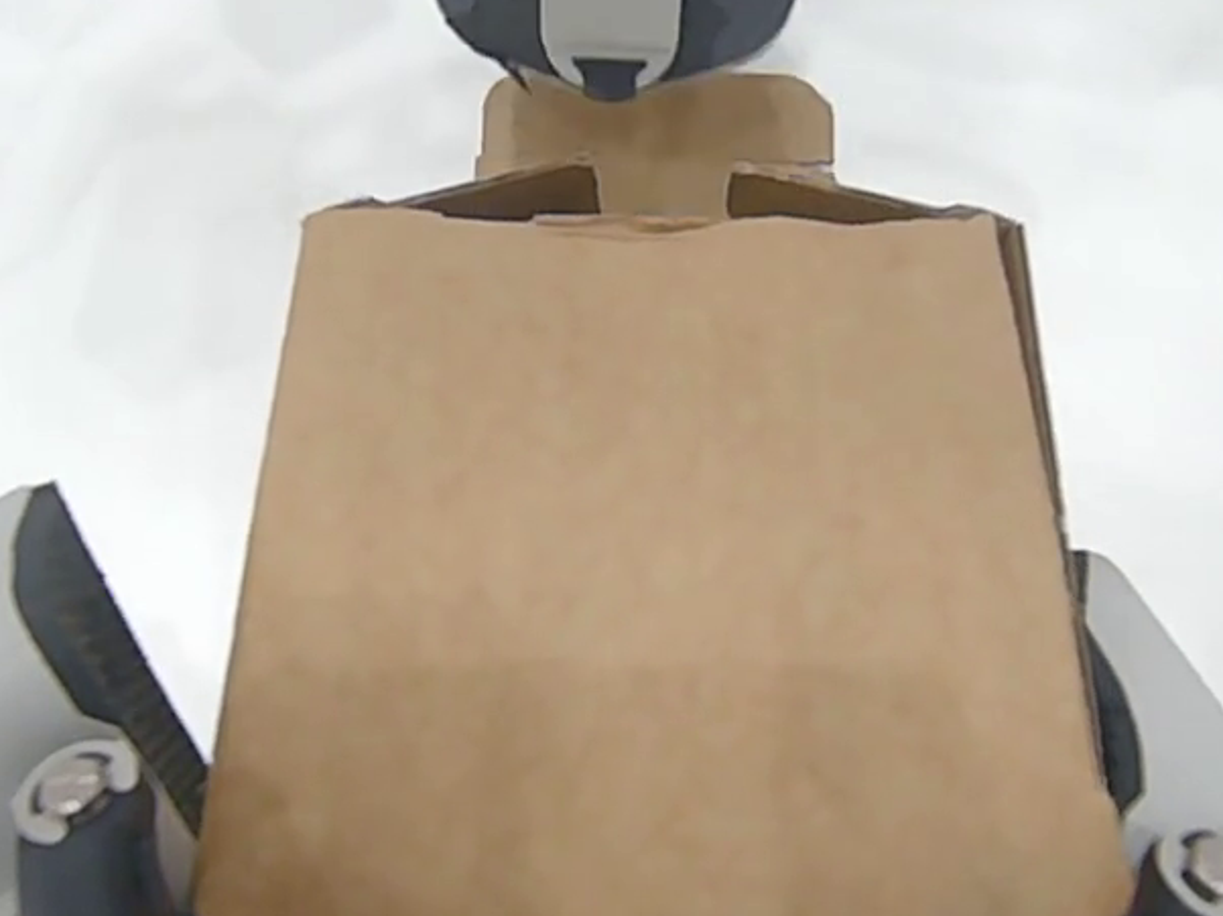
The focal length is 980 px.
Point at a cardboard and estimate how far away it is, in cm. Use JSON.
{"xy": [659, 608], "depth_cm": 9.1}
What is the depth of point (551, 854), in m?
0.083
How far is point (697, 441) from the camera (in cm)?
9.7
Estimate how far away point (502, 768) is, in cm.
8.6
